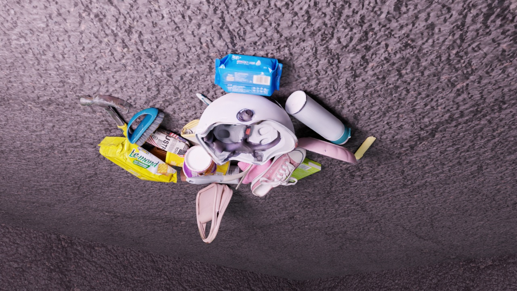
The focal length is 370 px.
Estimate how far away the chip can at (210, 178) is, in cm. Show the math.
Opposite edges: (186, 178), (240, 177)
Actual size across the view ≈ 19.9 cm
Apparent size = sqrt((240 - 186)^2 + (178 - 177)^2) = 54 px
Depth = focal length * actual size / apparent size = 370 * 19.9 / 54 = 136.4 cm
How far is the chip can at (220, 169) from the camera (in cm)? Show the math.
Opposite edges: (165, 159), (228, 168)
Actual size across the view ≈ 22.0 cm
Apparent size = sqrt((228 - 165)^2 + (168 - 159)^2) = 64 px
Depth = focal length * actual size / apparent size = 370 * 22.0 / 64 = 127.2 cm
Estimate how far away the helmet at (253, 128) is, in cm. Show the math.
Opposite edges: (195, 130), (294, 130)
Actual size across the view ≈ 25.8 cm
Apparent size = 294 - 195 = 99 px
Depth = focal length * actual size / apparent size = 370 * 25.8 / 99 = 96.4 cm
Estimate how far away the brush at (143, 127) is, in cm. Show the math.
Opposite edges: (157, 108), (128, 141)
Actual size across the view ≈ 12.6 cm
Apparent size = sqrt((157 - 128)^2 + (141 - 108)^2) = 44 px
Depth = focal length * actual size / apparent size = 370 * 12.6 / 44 = 106.0 cm
